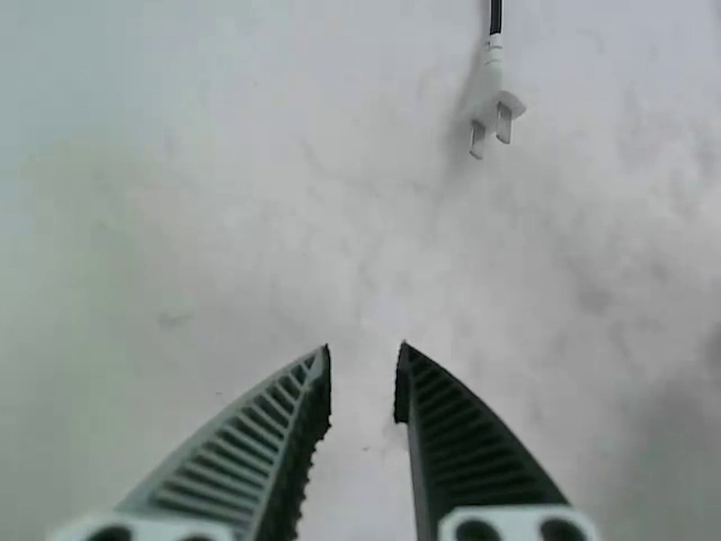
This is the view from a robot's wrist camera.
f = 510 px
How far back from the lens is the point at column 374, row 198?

19.8 cm

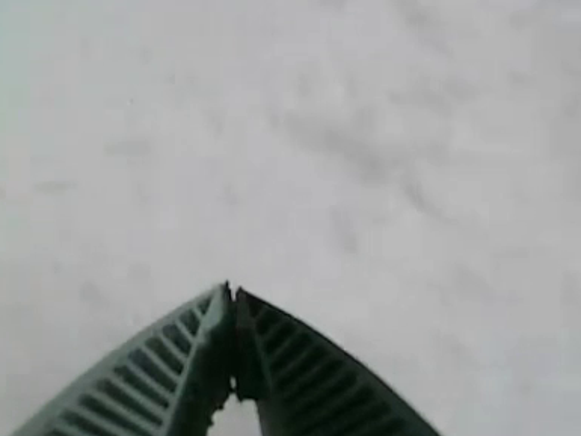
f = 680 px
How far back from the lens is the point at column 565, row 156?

15.7 cm

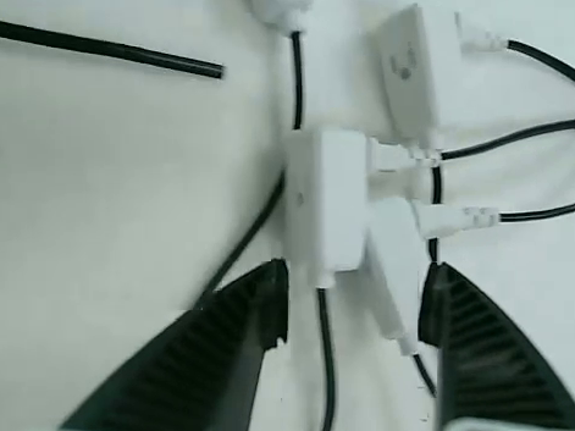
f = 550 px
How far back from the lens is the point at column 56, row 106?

19.6 cm

